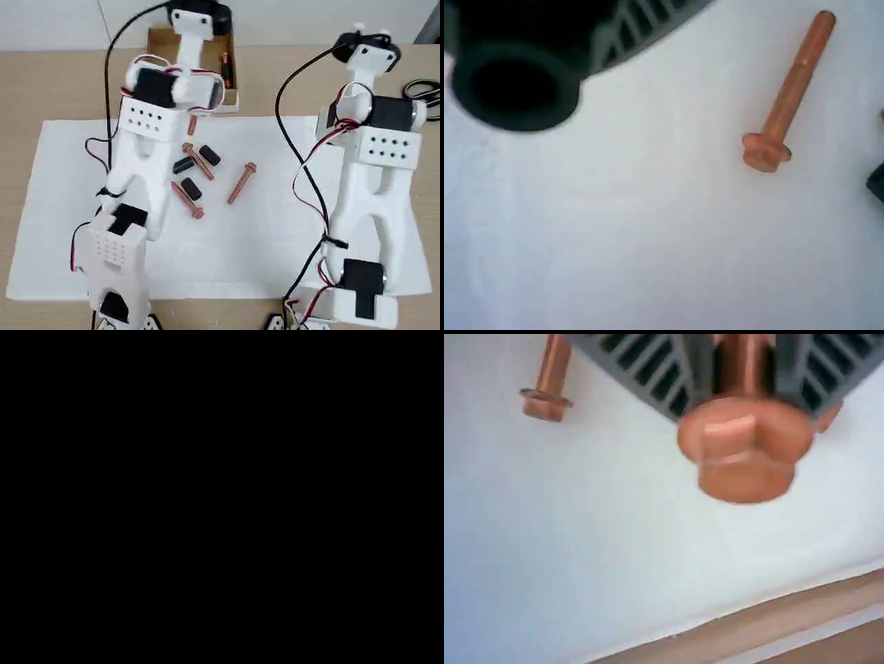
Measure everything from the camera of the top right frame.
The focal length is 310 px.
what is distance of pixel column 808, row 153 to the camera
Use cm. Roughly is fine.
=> 26 centimeters.
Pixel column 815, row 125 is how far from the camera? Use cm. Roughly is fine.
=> 26 centimeters.
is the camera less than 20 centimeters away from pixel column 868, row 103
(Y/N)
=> N.
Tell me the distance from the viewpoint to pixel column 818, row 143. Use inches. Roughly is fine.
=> 10 inches.
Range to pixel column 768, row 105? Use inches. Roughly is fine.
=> 10 inches.
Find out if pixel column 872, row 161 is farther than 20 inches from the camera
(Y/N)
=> N.
